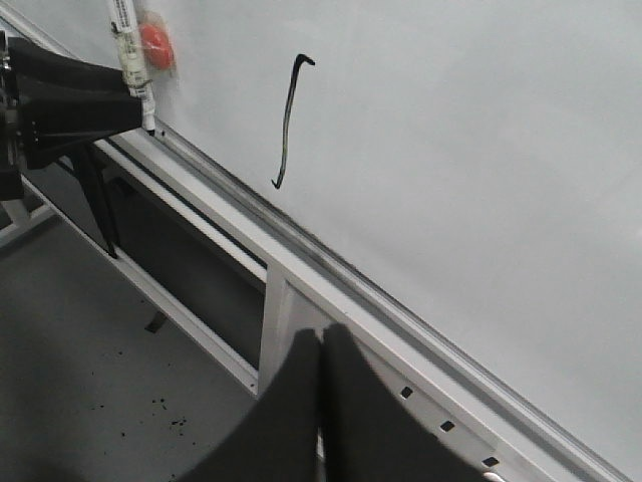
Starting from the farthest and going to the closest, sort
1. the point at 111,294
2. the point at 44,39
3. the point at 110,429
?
1. the point at 111,294
2. the point at 110,429
3. the point at 44,39

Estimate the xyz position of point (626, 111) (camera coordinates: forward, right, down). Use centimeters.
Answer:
(16.4, 10.0, -3.9)

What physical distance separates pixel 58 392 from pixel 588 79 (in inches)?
46.14

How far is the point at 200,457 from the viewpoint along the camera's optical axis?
3.324 ft

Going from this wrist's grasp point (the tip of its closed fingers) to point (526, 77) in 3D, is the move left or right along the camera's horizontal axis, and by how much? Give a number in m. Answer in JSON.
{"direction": "right", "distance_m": 0.071}

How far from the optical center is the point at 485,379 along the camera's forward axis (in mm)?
297

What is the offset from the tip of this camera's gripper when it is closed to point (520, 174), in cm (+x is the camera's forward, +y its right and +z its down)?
(8.3, 7.9, -5.5)

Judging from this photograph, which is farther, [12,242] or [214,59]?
[12,242]

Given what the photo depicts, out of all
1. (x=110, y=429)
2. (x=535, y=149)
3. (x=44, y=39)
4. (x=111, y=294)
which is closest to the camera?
(x=535, y=149)

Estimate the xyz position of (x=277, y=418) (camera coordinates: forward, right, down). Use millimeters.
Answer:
(75, -7, 28)

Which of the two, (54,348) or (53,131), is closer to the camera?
(53,131)

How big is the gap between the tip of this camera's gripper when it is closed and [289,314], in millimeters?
355

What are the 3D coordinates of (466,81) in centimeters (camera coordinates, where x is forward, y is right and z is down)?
(19.3, 5.5, -5.8)

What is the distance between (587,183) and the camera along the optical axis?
18.5 cm

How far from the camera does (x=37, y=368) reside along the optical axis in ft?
3.546

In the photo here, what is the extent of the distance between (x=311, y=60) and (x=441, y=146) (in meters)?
0.076

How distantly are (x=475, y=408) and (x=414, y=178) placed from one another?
0.181 m

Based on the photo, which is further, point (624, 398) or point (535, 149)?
point (624, 398)

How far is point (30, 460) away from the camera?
961 millimetres

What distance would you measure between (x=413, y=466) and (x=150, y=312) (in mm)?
1225

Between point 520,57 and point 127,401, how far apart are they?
3.611ft

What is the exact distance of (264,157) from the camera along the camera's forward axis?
315 millimetres

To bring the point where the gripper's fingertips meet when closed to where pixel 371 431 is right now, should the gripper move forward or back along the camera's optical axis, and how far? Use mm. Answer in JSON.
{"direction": "back", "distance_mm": 46}

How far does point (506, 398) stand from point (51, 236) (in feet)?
4.191

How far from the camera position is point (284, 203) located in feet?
1.092

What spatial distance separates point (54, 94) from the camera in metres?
0.281

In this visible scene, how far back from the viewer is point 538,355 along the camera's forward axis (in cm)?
25.6
